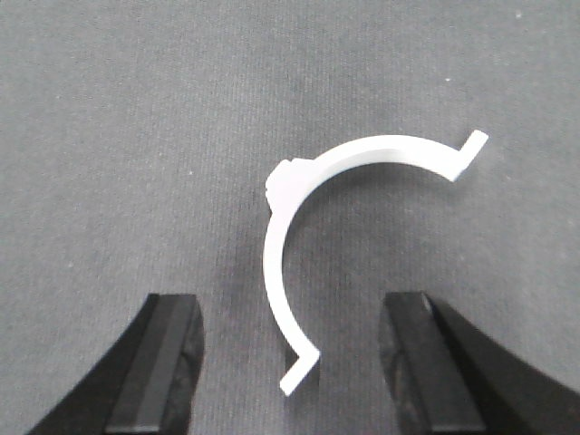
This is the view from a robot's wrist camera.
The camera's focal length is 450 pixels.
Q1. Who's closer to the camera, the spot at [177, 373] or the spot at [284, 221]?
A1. the spot at [177, 373]

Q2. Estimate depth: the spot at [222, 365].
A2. 0.217 metres

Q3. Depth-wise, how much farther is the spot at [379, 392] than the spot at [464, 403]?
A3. 0.140 metres

